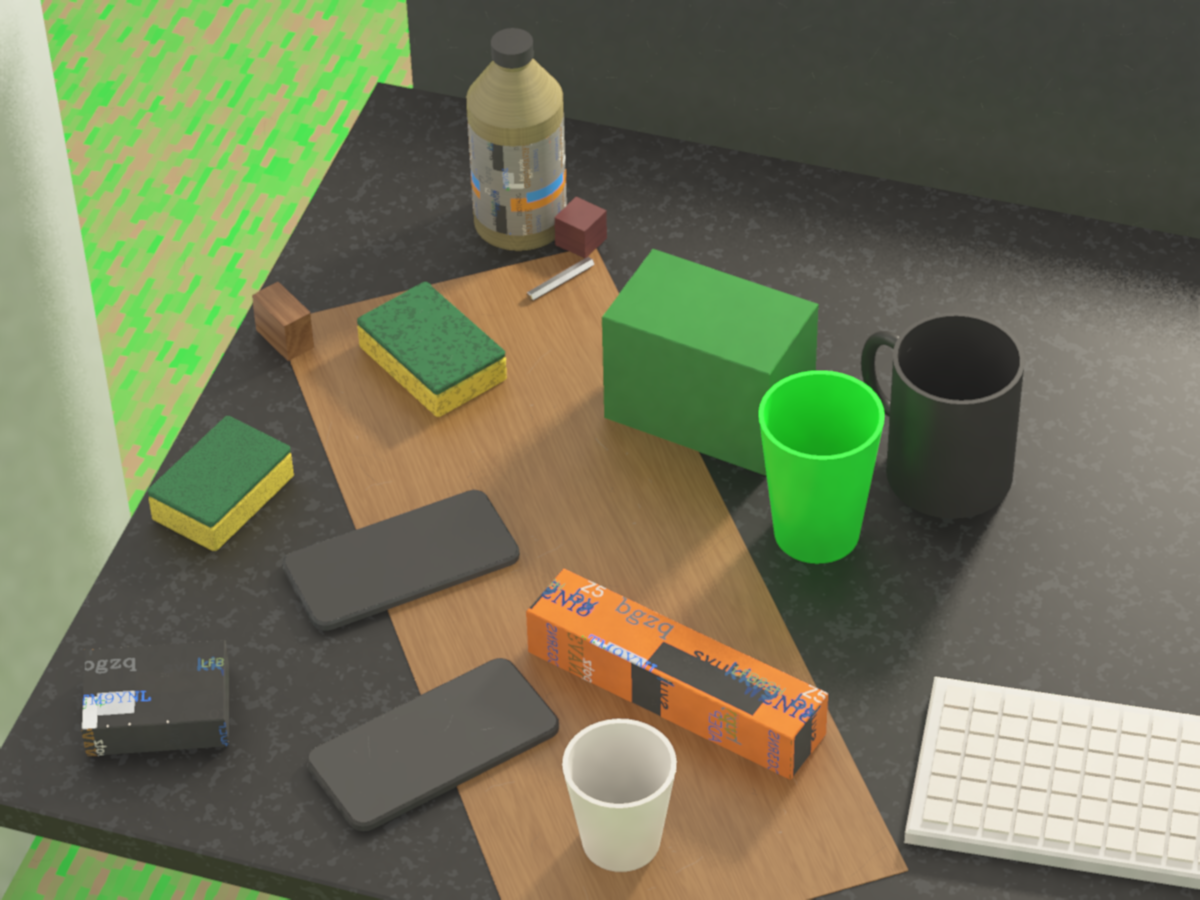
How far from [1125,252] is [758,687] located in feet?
1.763

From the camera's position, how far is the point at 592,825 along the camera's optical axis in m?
2.045

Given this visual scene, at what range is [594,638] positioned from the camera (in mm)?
2160

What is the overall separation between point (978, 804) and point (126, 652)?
0.561m

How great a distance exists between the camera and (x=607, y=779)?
82.36 inches

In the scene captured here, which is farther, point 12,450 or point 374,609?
point 12,450

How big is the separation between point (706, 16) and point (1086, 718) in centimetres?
72.7

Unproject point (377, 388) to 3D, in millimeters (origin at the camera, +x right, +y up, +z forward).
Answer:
(-159, 44, 2385)

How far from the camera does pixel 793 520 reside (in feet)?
7.318

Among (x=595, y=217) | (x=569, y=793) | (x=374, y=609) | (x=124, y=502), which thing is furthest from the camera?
(x=124, y=502)

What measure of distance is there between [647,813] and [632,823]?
0.011 m

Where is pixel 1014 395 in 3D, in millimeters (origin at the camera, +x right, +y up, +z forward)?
(277, 36, 2228)

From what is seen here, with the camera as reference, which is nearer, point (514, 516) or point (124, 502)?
point (514, 516)

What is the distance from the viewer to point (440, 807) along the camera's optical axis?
2120mm

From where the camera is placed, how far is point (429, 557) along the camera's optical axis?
2258 mm

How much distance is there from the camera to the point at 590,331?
2.422 m

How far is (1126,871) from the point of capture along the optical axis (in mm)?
2065

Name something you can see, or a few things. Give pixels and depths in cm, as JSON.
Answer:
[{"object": "box", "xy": [701, 355], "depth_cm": 226.5}, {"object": "cup", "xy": [819, 461], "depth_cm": 217.2}]
